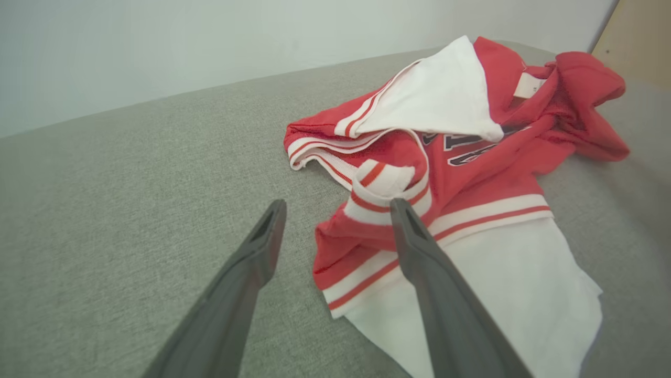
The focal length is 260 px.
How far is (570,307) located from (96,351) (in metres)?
0.26

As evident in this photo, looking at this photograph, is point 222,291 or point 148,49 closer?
point 222,291

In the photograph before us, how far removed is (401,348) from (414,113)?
175mm

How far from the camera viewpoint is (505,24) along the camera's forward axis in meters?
0.73

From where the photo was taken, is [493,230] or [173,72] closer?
[493,230]

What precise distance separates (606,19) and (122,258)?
5.226ft

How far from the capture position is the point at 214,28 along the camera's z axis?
0.46m

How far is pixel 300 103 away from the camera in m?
0.30

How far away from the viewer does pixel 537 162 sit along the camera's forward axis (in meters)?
0.20

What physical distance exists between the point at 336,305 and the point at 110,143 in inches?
10.82

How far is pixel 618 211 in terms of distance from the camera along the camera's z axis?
0.616 ft

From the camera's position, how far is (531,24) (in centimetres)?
76.8

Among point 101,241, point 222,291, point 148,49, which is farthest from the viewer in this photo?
point 148,49

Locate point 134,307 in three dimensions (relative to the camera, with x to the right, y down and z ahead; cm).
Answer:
(-11.2, 5.9, 13.4)

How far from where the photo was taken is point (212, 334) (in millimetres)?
60

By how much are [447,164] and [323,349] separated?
148mm

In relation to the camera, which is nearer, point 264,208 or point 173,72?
point 264,208

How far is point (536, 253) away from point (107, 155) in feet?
1.16

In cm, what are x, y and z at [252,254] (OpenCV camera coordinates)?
(-2.8, 1.8, 8.3)

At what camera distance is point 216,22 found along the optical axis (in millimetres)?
452

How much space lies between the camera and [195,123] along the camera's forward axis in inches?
10.53

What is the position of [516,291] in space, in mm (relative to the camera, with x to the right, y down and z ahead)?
(103, 52, 143)

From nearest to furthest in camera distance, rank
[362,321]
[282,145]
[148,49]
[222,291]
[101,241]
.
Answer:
[222,291]
[362,321]
[101,241]
[282,145]
[148,49]
